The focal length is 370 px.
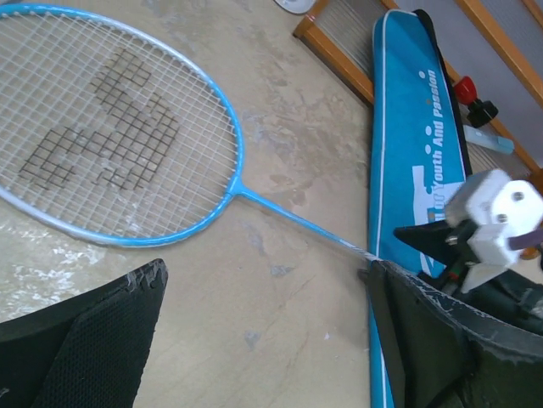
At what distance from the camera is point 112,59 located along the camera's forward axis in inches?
13.50

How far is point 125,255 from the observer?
1.006 feet

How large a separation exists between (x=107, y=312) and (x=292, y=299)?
0.277 metres

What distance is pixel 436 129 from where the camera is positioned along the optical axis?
1.533 ft

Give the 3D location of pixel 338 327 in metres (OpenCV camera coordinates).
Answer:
(0.072, 0.130, 0.380)

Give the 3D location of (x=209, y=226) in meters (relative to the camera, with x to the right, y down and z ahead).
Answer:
(-0.057, 0.021, 0.345)

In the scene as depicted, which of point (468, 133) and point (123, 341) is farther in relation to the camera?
point (468, 133)

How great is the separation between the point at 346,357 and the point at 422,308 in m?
0.301

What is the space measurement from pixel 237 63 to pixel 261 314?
0.878 feet

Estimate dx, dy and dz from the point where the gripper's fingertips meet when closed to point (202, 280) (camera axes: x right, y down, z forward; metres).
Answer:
(-0.063, 0.042, 0.181)

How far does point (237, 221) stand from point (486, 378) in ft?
0.981

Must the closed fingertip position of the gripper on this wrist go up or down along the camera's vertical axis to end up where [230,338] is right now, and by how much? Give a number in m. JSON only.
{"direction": "down", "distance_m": 0.094}

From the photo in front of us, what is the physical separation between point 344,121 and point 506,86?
28.2 centimetres

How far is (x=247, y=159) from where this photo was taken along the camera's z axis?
381mm

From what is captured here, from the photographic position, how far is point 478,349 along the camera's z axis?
0.074 m

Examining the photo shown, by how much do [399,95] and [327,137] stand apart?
10.9 cm

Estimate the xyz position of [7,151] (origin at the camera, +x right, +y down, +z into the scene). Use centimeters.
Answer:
(-20.0, -4.0, 28.8)

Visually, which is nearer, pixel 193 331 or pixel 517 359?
pixel 517 359

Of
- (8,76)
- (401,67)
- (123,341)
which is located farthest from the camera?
(401,67)

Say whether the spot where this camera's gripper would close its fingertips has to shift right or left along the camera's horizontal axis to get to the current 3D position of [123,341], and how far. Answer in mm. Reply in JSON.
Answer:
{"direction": "left", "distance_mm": 47}

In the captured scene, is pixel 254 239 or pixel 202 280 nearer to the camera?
pixel 202 280

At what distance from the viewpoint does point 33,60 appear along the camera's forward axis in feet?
1.026

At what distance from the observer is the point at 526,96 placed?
522mm

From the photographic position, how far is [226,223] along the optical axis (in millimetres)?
353

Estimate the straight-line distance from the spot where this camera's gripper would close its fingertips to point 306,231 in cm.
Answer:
24.6

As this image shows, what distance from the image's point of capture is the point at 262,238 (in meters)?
0.366

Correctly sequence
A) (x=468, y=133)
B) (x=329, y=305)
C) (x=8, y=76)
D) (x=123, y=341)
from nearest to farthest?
(x=123, y=341) → (x=8, y=76) → (x=329, y=305) → (x=468, y=133)
